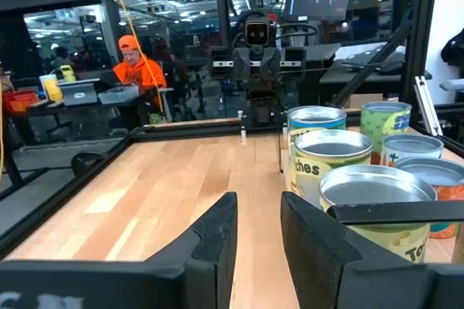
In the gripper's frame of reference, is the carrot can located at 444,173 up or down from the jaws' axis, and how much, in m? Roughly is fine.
down: 0.06 m

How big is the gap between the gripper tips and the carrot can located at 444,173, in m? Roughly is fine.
0.26 m

